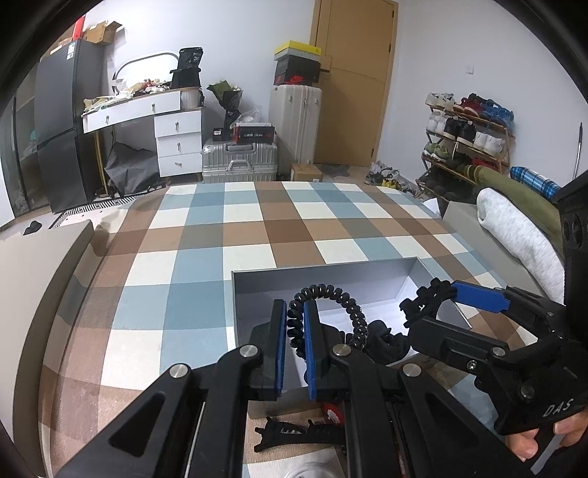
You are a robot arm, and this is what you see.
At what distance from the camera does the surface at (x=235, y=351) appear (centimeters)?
The depth is 7.8 cm.
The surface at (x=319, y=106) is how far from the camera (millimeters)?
About 1354 mm from the camera.
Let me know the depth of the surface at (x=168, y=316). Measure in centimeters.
Approximately 19.6 cm.
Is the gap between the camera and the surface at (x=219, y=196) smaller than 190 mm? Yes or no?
no
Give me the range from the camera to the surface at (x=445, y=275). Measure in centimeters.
I'd say 29.2 cm.
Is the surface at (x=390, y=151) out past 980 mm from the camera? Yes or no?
yes
